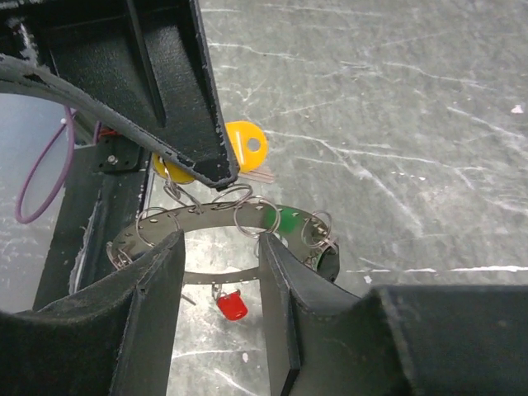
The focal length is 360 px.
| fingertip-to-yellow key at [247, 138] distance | 45 mm. |
